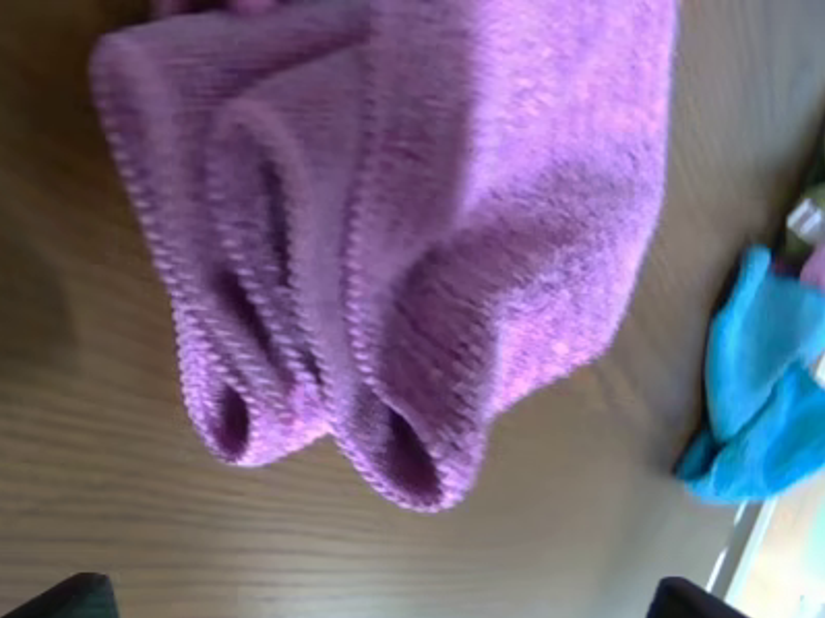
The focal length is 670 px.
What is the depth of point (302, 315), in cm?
11.7
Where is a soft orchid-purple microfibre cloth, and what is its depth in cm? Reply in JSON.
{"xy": [174, 65], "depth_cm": 10.2}
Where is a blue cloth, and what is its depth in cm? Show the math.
Pixel: (780, 430)
Opposite edges: (760, 498), (810, 289)
Size in pixels = √((810 - 760)² + (498 - 289)²) = 215 px
True size ≈ 17.7 cm
Distance = focal length · true size / size in pixels = 670 · 17.7 / 215 = 55.2 cm
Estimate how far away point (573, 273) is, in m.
0.15
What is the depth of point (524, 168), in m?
0.15
